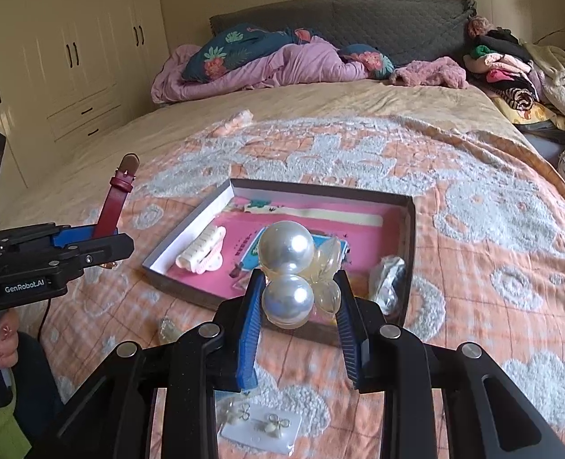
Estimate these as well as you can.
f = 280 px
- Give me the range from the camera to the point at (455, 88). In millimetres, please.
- Somewhere near 1056 millimetres.
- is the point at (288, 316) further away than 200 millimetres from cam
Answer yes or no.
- No.
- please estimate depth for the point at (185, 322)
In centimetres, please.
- 29.2 centimetres, roughly.
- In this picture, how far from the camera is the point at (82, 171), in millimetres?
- Around 833 millimetres.
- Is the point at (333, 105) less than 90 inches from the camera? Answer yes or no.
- Yes.
